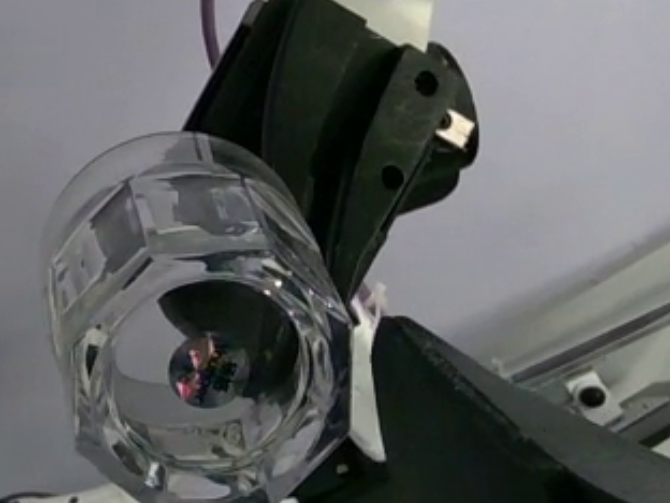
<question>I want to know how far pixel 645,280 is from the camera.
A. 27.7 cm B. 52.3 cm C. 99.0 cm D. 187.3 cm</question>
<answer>C</answer>
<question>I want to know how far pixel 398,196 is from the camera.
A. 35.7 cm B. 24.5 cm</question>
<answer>B</answer>
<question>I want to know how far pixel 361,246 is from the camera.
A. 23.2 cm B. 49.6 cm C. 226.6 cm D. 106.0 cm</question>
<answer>A</answer>
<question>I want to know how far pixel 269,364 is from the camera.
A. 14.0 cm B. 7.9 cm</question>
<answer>A</answer>
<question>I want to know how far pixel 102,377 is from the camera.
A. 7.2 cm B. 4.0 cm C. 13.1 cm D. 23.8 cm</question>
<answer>C</answer>
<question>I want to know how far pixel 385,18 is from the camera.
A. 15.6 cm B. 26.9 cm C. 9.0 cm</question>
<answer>B</answer>
